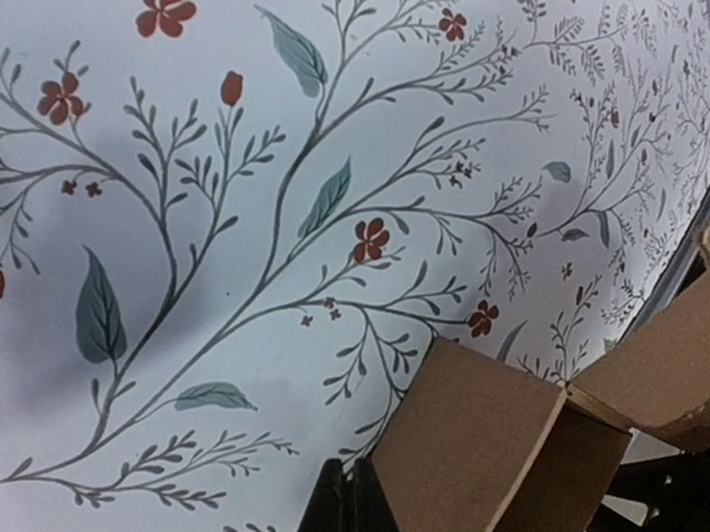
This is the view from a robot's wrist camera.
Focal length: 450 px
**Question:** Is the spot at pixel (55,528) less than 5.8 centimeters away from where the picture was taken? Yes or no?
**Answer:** No.

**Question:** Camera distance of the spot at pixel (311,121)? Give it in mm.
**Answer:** The camera is 131 millimeters from the spot at pixel (311,121).

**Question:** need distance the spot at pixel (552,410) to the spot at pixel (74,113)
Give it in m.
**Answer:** About 0.153 meters, straight-line.

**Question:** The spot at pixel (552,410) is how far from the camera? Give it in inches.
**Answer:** Maybe 4.7 inches.

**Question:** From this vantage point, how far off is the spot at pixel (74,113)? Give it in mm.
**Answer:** Maybe 94 millimeters.

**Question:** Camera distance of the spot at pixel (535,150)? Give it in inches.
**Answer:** Estimated at 7.5 inches.

